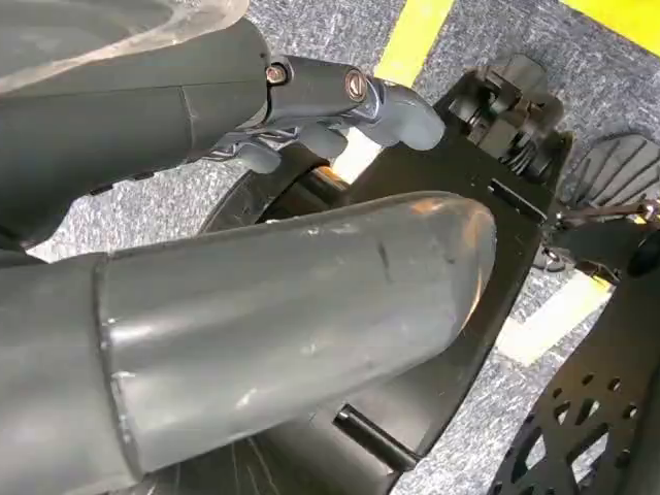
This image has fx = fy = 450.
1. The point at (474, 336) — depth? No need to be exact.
Roughly 212 millimetres.
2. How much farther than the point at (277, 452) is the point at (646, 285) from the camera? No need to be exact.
Roughly 122 millimetres.
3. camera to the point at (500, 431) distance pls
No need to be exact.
Roughly 1110 millimetres.
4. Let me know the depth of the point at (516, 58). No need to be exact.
Roughly 681 millimetres.
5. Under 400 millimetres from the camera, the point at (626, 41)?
No.
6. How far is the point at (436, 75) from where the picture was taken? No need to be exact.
Roughly 743 millimetres.
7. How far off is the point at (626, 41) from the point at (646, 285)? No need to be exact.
Roughly 500 millimetres.
